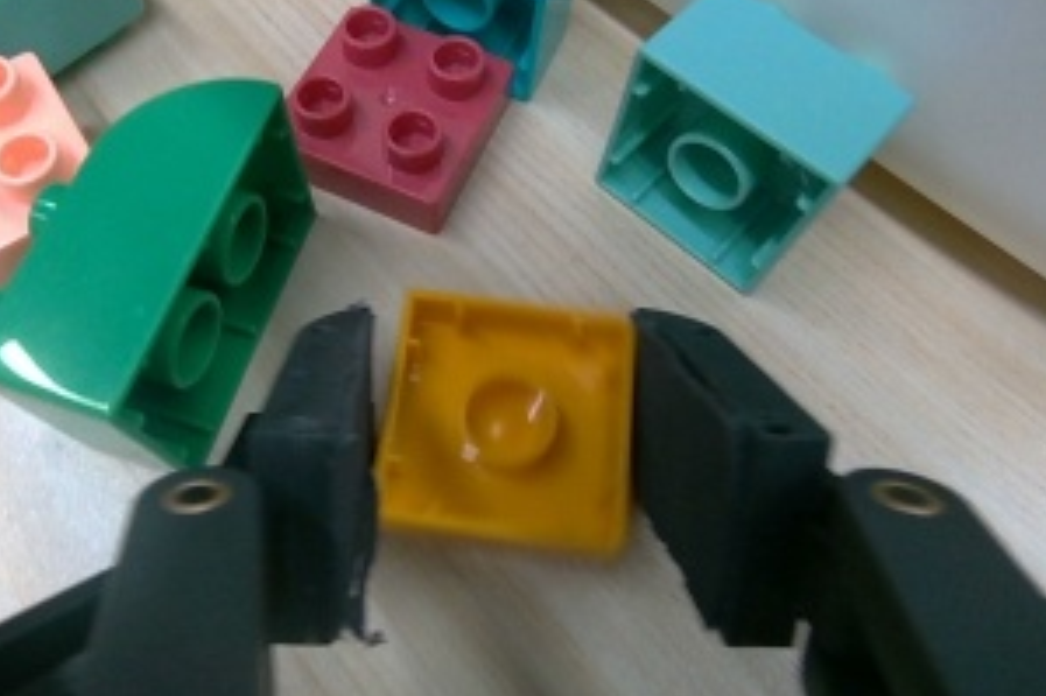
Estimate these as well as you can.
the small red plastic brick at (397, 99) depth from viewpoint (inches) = 4.9
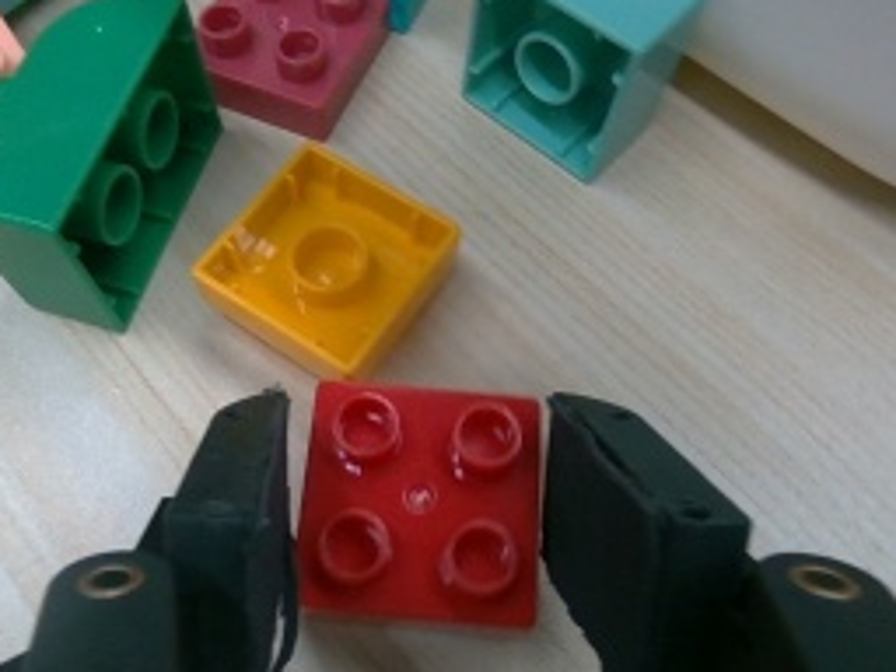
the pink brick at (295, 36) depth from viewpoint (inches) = 5.5
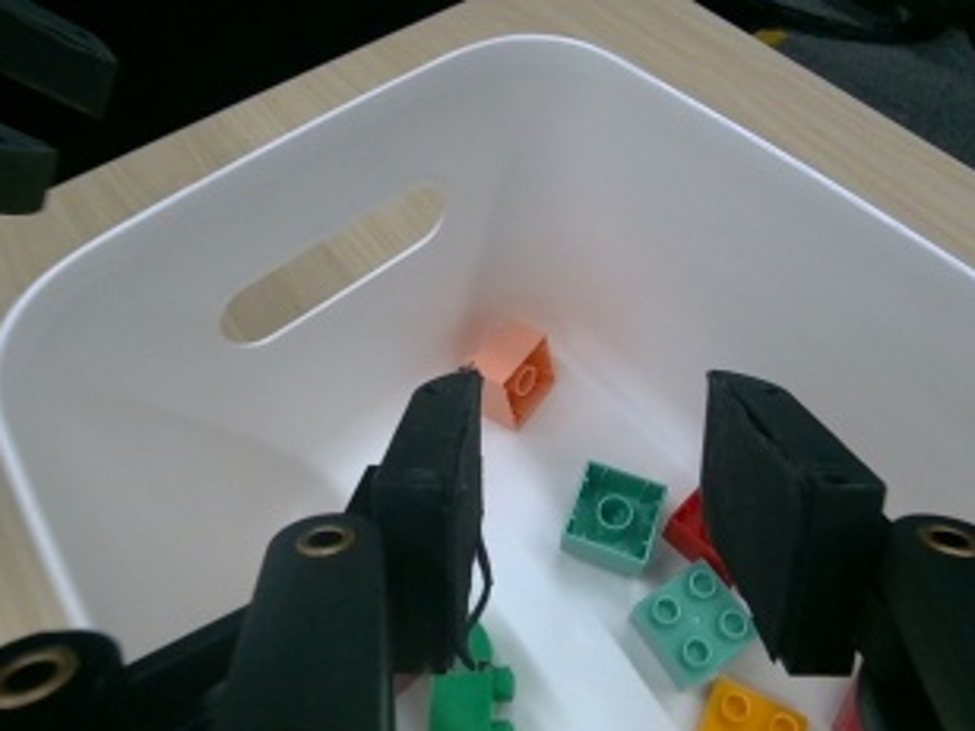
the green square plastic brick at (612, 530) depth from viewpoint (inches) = 9.9
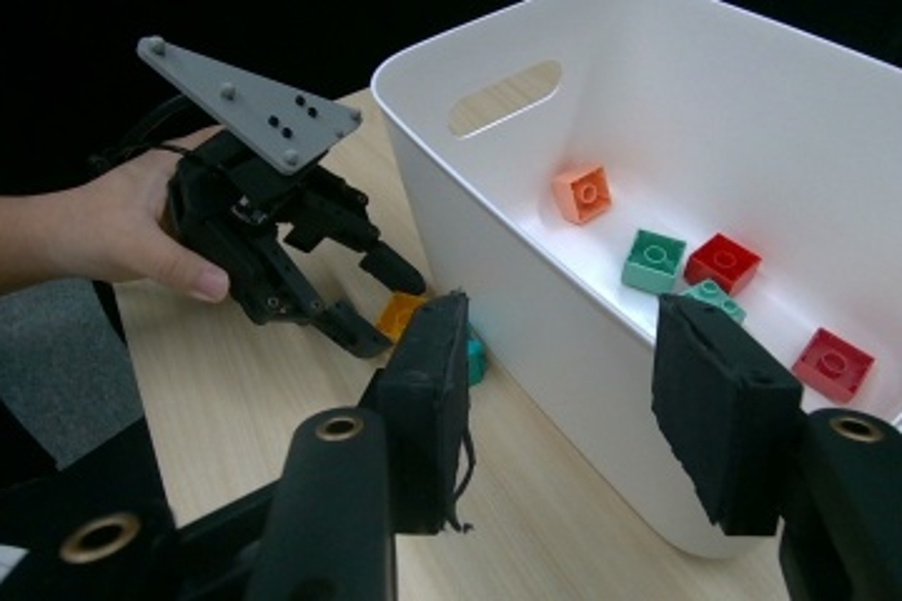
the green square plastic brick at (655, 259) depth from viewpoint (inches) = 13.5
